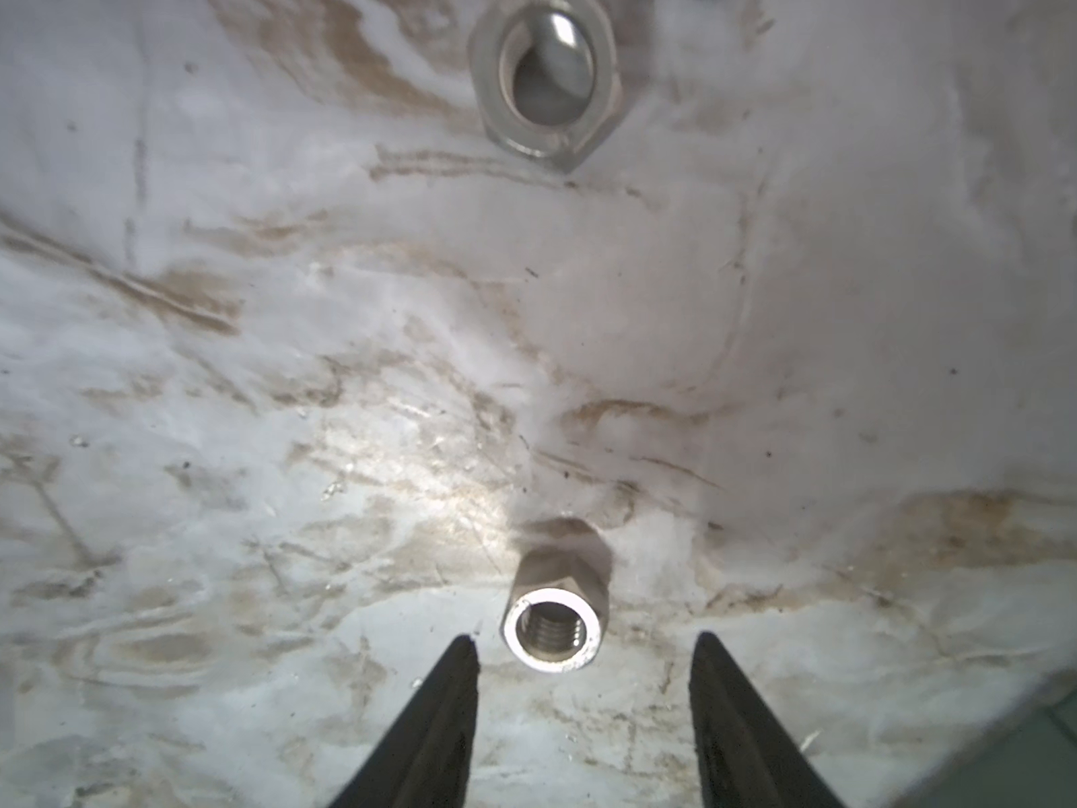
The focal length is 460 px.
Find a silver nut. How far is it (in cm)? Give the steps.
Location: (543, 52)
Endpoints: (474, 86), (620, 86)
Size in the image = 620 - 474 = 146 px
True size ~ 2.5 cm
Distance from the camera = focal length * true size / size in the image = 460 * 2.5 / 146 = 7.9 cm
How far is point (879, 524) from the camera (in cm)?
10.7
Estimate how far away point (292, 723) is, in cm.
13.8
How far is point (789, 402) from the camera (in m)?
0.100
